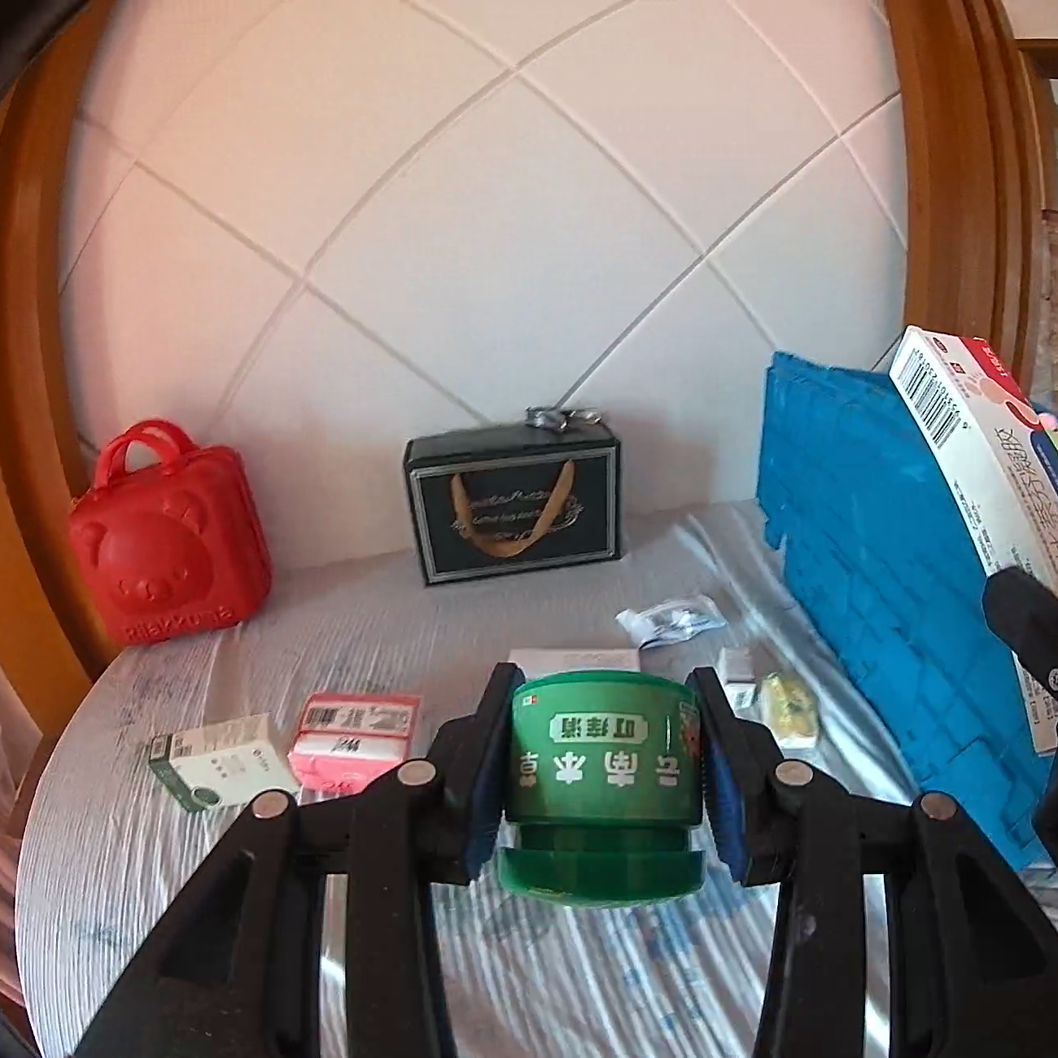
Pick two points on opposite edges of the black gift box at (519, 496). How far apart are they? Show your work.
Actual size ≈ 26.8 cm
Edge pixels: (411, 512), (618, 483)
Size in the image = sqrt((618 - 411)^2 + (512 - 483)^2) = 209 px
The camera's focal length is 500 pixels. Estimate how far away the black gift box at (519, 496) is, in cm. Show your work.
Depth = focal length * actual size / size in the image = 500 * 26.8 / 209 = 64.1 cm
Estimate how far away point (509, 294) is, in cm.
61.8
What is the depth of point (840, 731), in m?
0.41
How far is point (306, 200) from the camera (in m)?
0.46
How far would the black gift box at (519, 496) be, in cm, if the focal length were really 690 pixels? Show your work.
Depth = focal length * actual size / size in the image = 690 * 26.8 / 209 = 88.5 cm
